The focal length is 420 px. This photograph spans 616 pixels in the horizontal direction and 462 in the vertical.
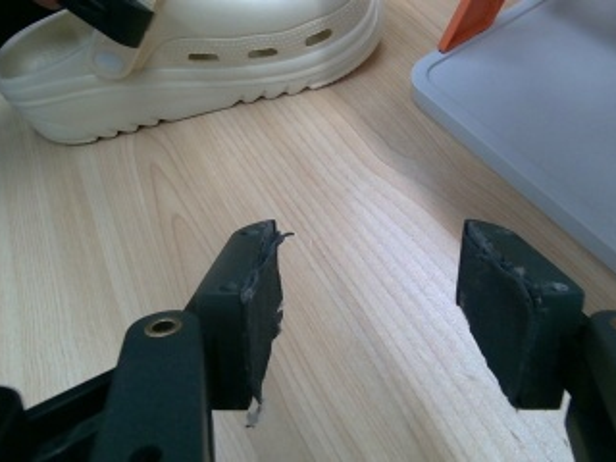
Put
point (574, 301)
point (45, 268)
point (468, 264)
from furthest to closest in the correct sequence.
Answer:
point (45, 268)
point (468, 264)
point (574, 301)

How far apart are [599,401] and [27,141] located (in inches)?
14.93

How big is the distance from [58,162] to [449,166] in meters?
0.27

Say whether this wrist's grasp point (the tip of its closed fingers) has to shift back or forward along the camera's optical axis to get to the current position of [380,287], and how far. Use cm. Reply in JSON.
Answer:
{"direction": "forward", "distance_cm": 8.6}

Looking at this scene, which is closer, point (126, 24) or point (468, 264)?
point (468, 264)

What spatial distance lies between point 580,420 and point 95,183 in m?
0.29

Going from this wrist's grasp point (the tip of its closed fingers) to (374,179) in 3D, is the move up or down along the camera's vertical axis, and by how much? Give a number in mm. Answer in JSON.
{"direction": "up", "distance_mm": 35}

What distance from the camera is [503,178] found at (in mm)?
212

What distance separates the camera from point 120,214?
0.864 ft

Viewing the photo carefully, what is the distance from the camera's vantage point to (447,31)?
0.25m

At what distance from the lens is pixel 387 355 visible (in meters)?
0.18

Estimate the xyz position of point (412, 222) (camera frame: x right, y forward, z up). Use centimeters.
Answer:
(5.4, 21.2, 0.4)

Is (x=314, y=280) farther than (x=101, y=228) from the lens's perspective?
No

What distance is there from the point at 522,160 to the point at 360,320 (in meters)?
0.11

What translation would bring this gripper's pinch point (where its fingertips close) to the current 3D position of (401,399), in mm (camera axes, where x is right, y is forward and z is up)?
(22, 59, -63)

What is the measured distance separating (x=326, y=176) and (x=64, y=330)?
6.42 inches

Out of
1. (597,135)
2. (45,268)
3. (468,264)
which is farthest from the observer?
(45,268)

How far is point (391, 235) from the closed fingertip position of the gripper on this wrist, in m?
0.10

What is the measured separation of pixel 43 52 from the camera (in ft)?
0.92

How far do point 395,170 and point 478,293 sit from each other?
0.15 m

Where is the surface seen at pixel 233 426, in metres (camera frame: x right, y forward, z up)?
(-0.032, 0.182, -0.084)

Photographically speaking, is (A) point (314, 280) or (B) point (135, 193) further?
(B) point (135, 193)

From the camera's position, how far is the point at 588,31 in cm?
24.0

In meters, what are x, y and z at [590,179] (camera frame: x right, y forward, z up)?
(0.135, 0.190, 0.024)

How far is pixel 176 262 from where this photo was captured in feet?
0.77

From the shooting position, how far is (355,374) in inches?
7.09

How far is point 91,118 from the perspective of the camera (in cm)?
29.0
